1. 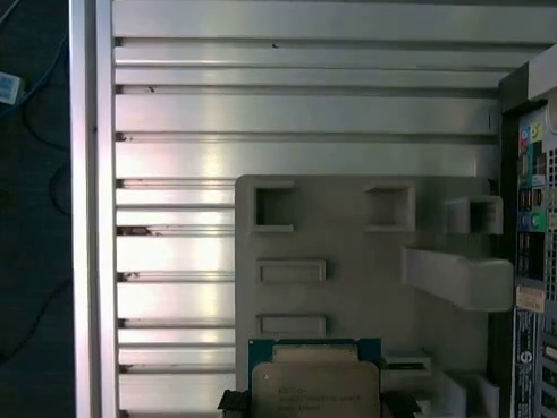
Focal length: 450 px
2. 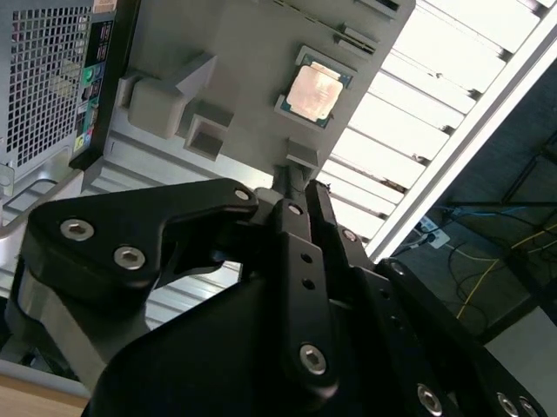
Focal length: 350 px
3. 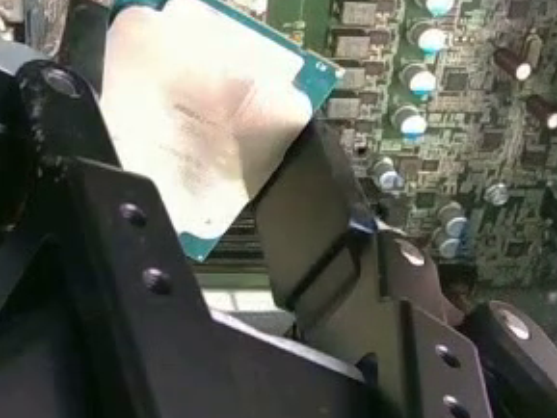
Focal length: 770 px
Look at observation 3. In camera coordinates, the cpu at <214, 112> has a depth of 143 millimeters.
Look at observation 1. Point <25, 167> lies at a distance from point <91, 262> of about 972 millimeters.
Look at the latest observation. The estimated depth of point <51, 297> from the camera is 88 millimeters.
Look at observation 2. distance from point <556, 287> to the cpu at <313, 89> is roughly 1346 millimeters
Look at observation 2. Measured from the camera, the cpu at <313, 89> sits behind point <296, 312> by 244 millimeters.
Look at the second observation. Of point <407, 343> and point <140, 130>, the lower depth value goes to point <407, 343>.
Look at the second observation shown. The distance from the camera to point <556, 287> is 1192 millimeters.
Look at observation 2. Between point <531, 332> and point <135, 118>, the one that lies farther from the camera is point <531, 332>.
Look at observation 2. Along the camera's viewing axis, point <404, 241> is 1424 millimeters out.
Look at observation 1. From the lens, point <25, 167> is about 1194 millimeters away.
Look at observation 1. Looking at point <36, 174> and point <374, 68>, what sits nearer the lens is point <374, 68>.
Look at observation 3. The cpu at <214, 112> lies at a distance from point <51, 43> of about 99 millimeters.
